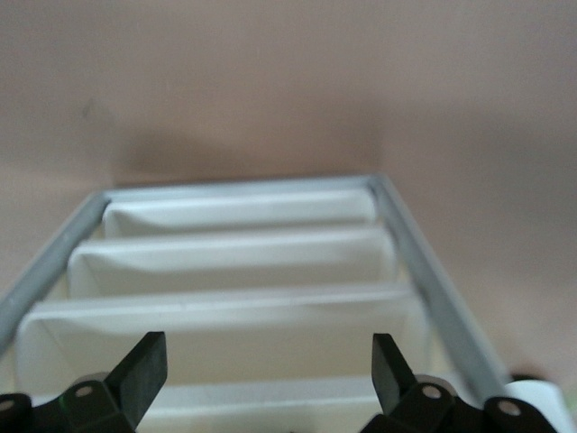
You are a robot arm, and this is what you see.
Prompt: Any idea how far point (68, 355) is from point (507, 185) (centimeters)? Digits only.
Response: 41.4

Prompt: When you look at this picture and think about how far things are from the camera, which would you say is nearer, point (68, 355) or point (503, 32)?
Response: point (68, 355)

Prompt: Find the depth of point (507, 185). Answer in centimeters. Digits only.
Response: 35.6

Prompt: What distance separates point (130, 69) from the camera (centimeters)? Digits only.
Response: 28.6

Prompt: how far is it point (503, 32) to point (400, 83)
Answer in centimeters. Digits only.
Response: 8.6

Prompt: Determine whether point (400, 83) is positioned at a distance of less than 20 centimetres from the camera. Reply YES or NO.
Response: NO

Prompt: Depth reading at point (310, 420) (centimeters)? Digits only.
Response: 18.0

